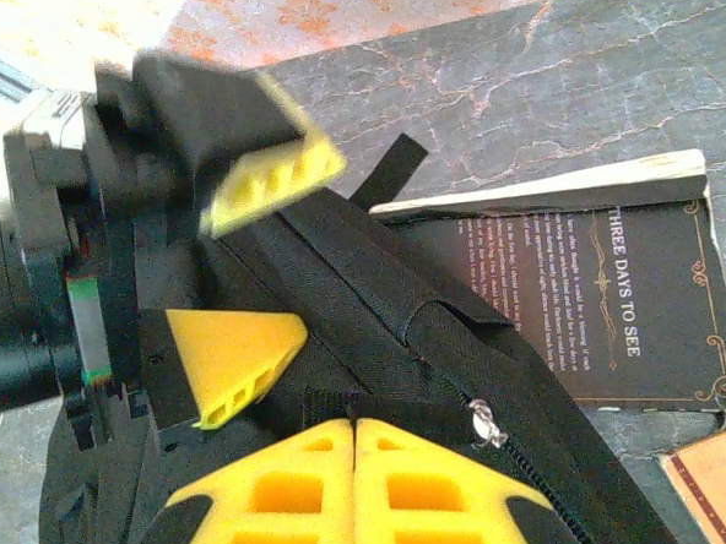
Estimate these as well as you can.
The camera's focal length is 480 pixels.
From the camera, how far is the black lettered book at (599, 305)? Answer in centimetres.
28.0 cm
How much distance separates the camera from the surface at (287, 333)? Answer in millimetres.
220 mm
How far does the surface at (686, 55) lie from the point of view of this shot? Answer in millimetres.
303 mm
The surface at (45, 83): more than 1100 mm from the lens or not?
no
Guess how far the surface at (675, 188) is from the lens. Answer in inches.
10.4 in
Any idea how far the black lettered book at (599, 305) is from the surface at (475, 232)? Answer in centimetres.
8.9 cm
